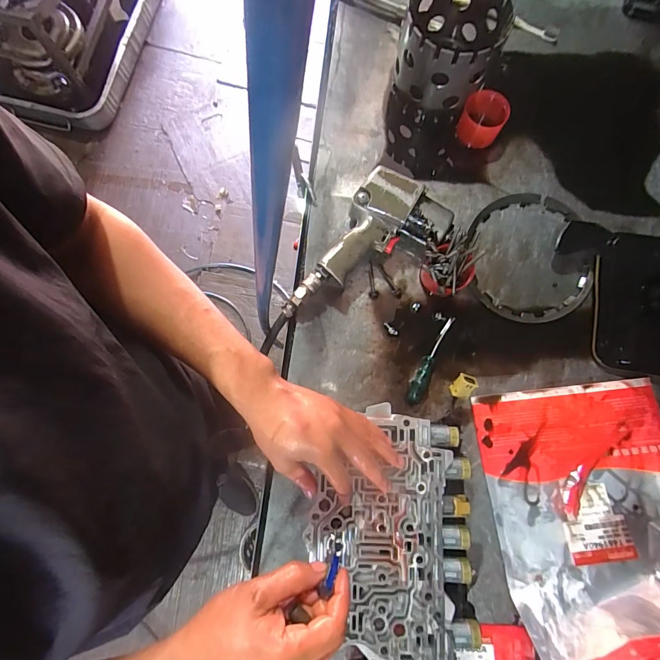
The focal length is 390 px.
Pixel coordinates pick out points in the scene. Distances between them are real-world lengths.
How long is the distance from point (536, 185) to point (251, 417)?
22.25 inches

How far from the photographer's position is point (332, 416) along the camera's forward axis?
37.6cm

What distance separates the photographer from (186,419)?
0.365 metres

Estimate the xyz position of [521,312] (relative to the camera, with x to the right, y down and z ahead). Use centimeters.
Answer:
(28.7, -2.6, 57.9)

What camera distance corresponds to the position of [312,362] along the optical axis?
21.19 inches

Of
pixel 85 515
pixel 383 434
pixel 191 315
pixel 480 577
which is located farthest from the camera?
pixel 480 577

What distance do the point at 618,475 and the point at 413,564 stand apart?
32.9cm

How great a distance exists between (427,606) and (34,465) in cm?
39.3

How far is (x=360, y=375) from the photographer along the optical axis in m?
0.548

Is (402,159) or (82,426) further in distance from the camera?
(402,159)

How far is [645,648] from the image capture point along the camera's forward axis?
0.394m

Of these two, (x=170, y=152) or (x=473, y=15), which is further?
(x=170, y=152)

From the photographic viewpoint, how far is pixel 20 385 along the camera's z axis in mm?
204

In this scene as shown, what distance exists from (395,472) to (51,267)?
366 millimetres

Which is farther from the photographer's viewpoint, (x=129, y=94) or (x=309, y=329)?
(x=129, y=94)

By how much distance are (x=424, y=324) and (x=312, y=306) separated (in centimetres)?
16.7

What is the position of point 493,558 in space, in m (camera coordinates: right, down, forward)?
(0.208, 0.291, 0.493)

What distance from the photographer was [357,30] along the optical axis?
26.06 inches

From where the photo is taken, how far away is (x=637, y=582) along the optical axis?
48.2 cm

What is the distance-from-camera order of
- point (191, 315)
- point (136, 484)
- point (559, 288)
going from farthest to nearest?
point (559, 288) > point (191, 315) > point (136, 484)

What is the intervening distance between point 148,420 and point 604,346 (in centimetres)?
60.3

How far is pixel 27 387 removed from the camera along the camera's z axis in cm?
20.8

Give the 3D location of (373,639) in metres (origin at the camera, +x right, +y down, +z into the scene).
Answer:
(0.045, 0.317, 0.396)
